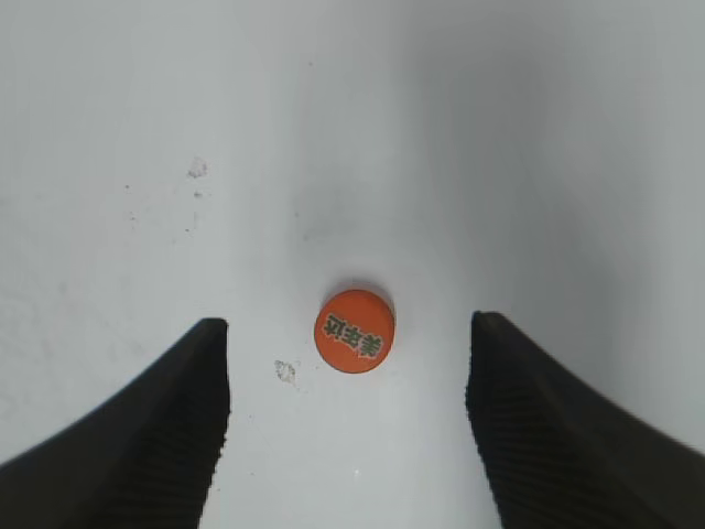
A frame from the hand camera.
Prompt: How much jaw opening does the orange cap seen at (354, 333) require?
Response: about 2.8 cm

Prompt: Work out how far the orange cap seen at (354, 333) is from the camera's viewpoint.
Response: about 18.7 cm

